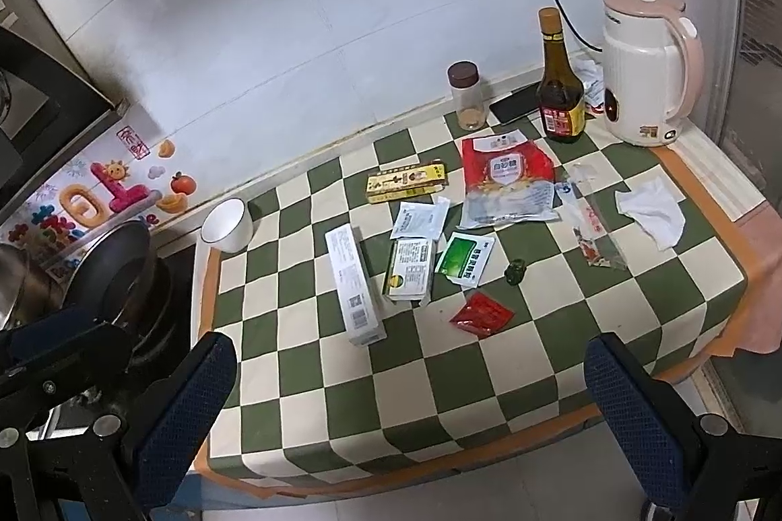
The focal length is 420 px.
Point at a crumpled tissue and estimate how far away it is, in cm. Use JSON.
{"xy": [651, 207], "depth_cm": 55.4}
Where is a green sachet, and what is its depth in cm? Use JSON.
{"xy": [466, 259], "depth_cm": 62.1}
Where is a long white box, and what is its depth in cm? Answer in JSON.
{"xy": [355, 285], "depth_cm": 64.3}
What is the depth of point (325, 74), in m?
0.802
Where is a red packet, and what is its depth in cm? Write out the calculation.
Pixel: (481, 313)
Edges: (472, 334), (492, 299)
Apparent size = √((492 - 472)² + (334 - 299)²) = 40 px
Physical size ≈ 5.6 cm
Depth = focal length × physical size / apparent size = 420 × 5.6 / 40 = 58.8 cm
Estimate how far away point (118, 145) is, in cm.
79.6
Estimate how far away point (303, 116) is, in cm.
85.7
